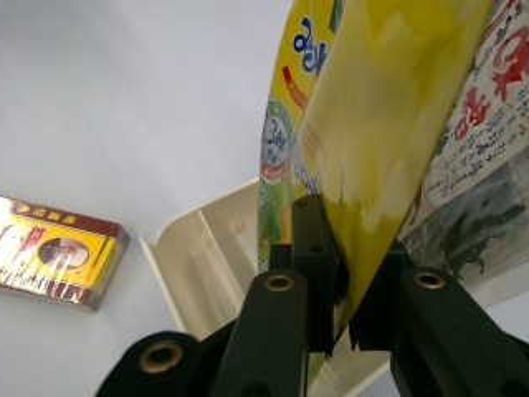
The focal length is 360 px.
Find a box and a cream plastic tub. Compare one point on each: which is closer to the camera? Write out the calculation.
Box: pixel (33, 250), depth: about 23.9 cm
Cream plastic tub: pixel (202, 252), depth: about 27.3 cm
Comparison: 23.9 < 27.3
Answer: box
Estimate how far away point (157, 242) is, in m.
0.223
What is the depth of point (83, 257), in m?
0.242
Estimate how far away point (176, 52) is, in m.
0.376
